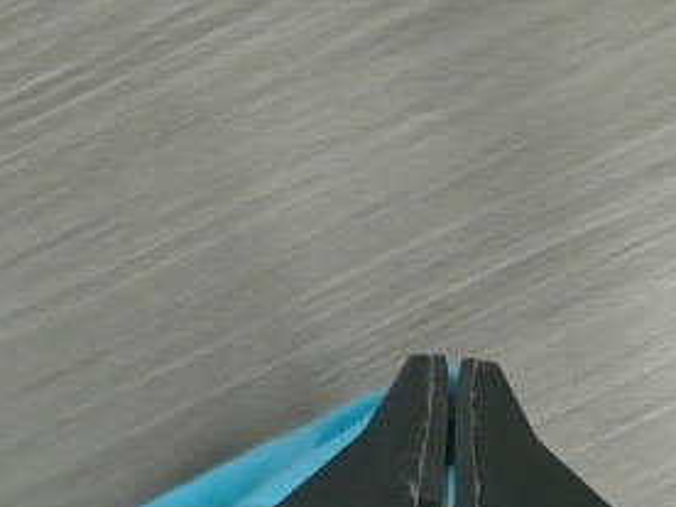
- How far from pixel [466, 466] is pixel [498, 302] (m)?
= 0.214
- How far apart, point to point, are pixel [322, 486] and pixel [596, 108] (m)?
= 0.242
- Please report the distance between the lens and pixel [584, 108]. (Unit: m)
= 0.309
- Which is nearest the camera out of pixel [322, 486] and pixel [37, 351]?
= pixel [322, 486]
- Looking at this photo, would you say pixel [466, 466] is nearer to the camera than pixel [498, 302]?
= Yes
